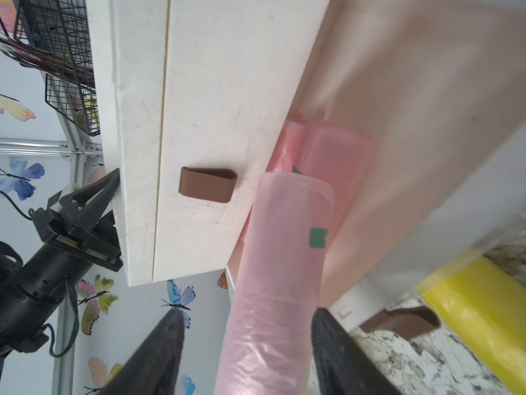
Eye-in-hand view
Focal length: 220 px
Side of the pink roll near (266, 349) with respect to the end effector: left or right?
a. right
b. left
a
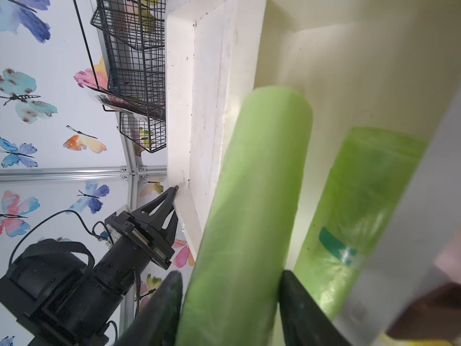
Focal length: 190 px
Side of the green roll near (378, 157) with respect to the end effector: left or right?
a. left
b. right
b
